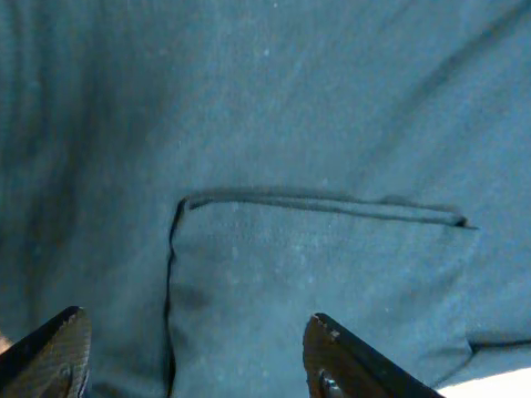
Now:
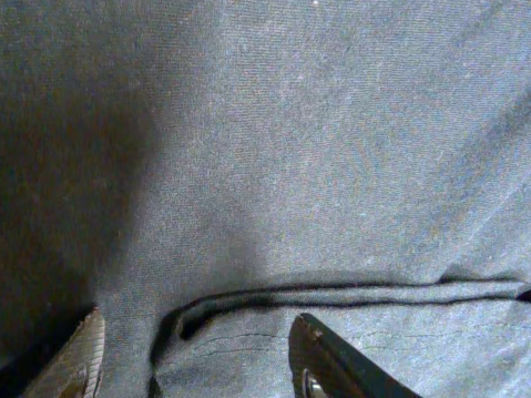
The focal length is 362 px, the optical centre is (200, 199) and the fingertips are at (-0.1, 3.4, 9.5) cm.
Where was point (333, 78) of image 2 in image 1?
[288, 52]
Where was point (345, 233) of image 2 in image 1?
[305, 160]
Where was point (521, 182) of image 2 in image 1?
[444, 133]
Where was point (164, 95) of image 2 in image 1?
[180, 60]
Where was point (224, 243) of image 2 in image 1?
[218, 157]
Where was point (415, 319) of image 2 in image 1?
[358, 227]
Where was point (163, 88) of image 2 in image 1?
[180, 55]
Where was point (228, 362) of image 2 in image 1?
[222, 245]
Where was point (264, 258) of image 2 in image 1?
[246, 172]
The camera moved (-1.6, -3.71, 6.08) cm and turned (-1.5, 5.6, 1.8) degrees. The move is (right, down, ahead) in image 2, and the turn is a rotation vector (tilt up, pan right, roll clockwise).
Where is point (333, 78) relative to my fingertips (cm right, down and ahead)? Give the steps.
In image 1: (288, 52)
Lens distortion: small
Without the rotation = (288, 52) rotated by (1.5, -5.6, -1.8) degrees = (247, 41)
Disparity in x = 247 - 333 = -86 px
Pixels from centre = 247 - 200 = 47 px
Depth = (focal length * move right - pixels from centre * move ahead) / disparity = (362 * (-1.6) - 47 * 6.08) / (-86) = (-579.2 - 285.76) / (-86) = -864.96 / (-86) = 10.1 cm
Right of the camera = (x - centre x) * depth / focal length = (333 - 200) * 10.1 / 362 = 3.7 cm
Down from the camera = (y - centre y) * depth / focal length = (78 - 199) * 10.1 / 362 = -3.4 cm
From the fingertips = (right, down, depth) - fingertips = (3.7, -3.4, 10.1) - (-0.1, 3.4, 9.5) = (3.8, -6.8, 0.6) cm
Between the fingers? no
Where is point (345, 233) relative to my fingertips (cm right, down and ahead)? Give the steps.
In image 1: (305, 160)
Lens distortion: small
Without the rotation = (305, 160) rotated by (1.5, -5.6, -1.8) degrees = (266, 149)
Disparity in y = 149 - 233 = -84 px
Pixels from centre = 149 - 199 = -50 px
Depth = (focal length * move down - pixels from centre * move ahead) / disparity = (362 * (-3.71) - (-50) * 6.08) / (-84) = (-1343.02 - (-304)) / (-84) = -1039.02 / (-84) = 12.4 cm
Right of the camera = (x - centre x) * depth / focal length = (345 - 200) * 12.4 / 362 = 5.0 cm
Down from the camera = (y - centre y) * depth / focal length = (233 - 199) * 12.4 / 362 = 1.2 cm
From the fingertips = (right, down, depth) - fingertips = (5.0, 1.2, 12.4) - (-0.1, 3.4, 9.5) = (5.1, -2.2, 2.9) cm
Between the fingers? no
